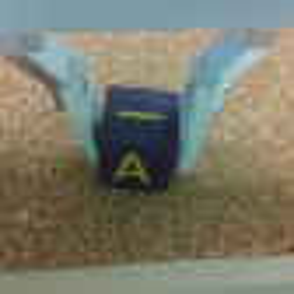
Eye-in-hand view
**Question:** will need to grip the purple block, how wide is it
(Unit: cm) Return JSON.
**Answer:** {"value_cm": 3.3}

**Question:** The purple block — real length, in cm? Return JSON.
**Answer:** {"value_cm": 4.7}

